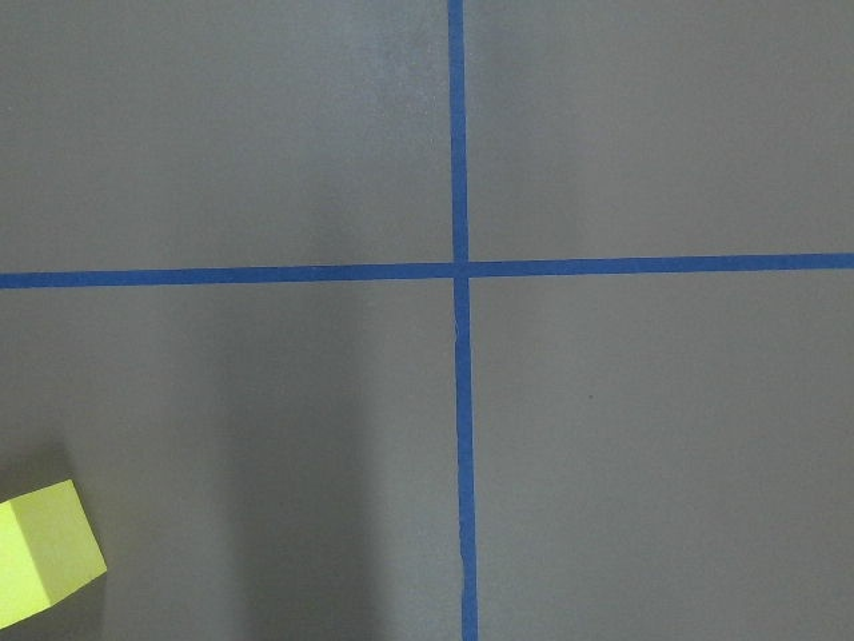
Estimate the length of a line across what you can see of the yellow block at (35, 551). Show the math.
Actual size ≈ 6.1 cm
Endpoints: (14, 498), (55, 602)
Size in pixels = √((55 − 14)² + (602 − 498)²) = 112 px
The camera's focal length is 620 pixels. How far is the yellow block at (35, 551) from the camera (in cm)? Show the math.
Distance from the camera = focal length × actual size / size in pixels = 620 × 6.1 / 112 = 33.8 cm
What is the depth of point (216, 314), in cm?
40.2
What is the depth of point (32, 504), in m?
0.350
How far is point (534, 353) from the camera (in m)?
0.400
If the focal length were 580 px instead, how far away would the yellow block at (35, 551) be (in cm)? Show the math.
Distance from the camera = focal length × actual size / size in pixels = 580 × 6.1 / 112 = 31.6 cm
